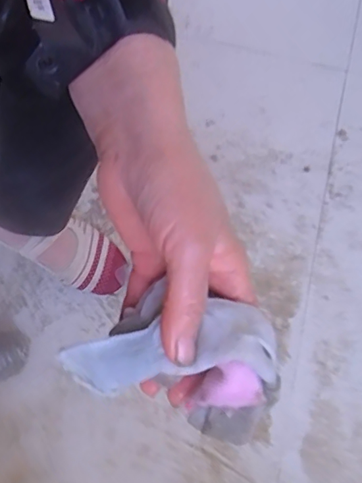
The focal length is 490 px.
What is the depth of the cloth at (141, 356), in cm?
25.3
